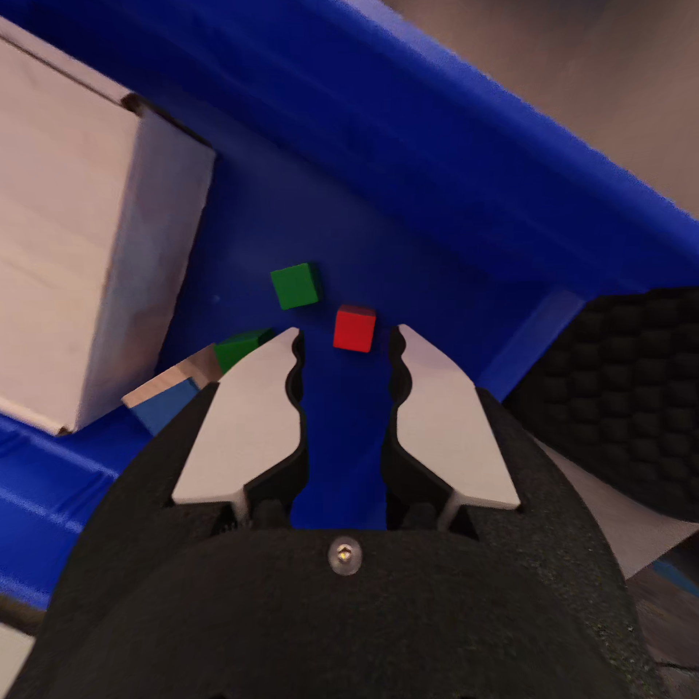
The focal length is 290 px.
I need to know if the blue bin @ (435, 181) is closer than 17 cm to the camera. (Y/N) Y
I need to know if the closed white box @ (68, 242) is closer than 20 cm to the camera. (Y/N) Y
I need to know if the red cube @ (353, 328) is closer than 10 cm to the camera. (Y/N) N
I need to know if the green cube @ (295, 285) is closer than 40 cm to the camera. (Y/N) Y
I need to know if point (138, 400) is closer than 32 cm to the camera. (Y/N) Y
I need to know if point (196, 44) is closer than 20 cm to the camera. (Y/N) Y
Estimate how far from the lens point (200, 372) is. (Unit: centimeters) About 15.9 cm
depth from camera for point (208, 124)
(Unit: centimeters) About 14.7 cm
